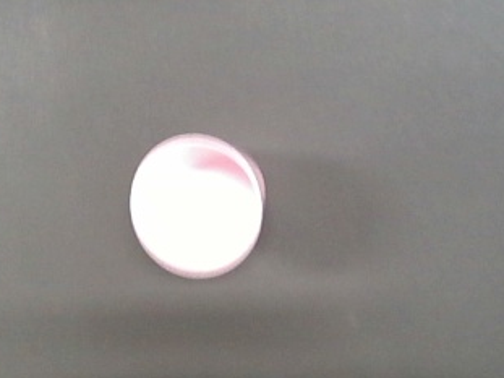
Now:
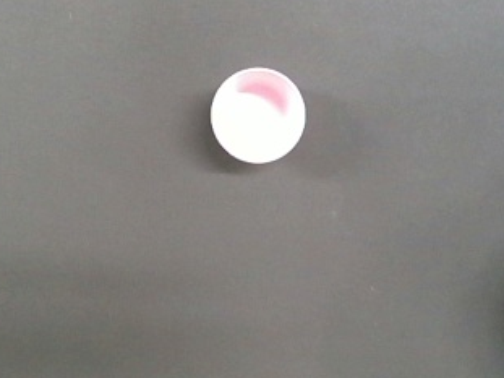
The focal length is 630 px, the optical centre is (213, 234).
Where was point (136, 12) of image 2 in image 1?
[54, 86]
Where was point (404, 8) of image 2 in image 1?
[404, 20]
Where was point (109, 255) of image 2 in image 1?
out of view
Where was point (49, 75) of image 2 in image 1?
out of view
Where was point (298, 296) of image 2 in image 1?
out of view
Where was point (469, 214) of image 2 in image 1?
out of view
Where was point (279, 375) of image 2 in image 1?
out of view
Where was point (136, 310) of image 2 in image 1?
out of view
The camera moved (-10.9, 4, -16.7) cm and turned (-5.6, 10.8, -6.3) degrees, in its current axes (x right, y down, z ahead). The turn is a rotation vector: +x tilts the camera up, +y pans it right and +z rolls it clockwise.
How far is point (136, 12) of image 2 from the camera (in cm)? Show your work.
Same point in image 1: (54, 86)
Lens distortion: small
Without the rotation = (54, 86) rotated by (5.6, -10.8, 6.3) degrees = (-64, -19)
Shift in x = -64 - 136 = -200 px
Pixels from centre = -64 - 213 = -277 px
Depth = (focal length · move right - pixels from centre · move ahead) / shift = (630 · (-10.9) - (-277) · (-16.7)) / (-200) = (-6867 - 4625.9) / (-200) = -11492.9 / (-200) = 57.5 cm
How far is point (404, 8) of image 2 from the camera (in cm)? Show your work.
Same point in image 1: (404, 20)
Lens distortion: small
Without the rotation = (404, 20) rotated by (5.6, -10.8, 6.3) degrees = (310, -24)
Shift in x = 310 - 404 = -94 px
Pixels from centre = 310 - 213 = 97 px
Depth = (focal length · move right - pixels from centre · move ahead) / shift = (630 · (-10.9) - 97 · (-16.7)) / (-94) = (-6867 - (-1619.9)) / (-94) = -5247.1 / (-94) = 55.8 cm
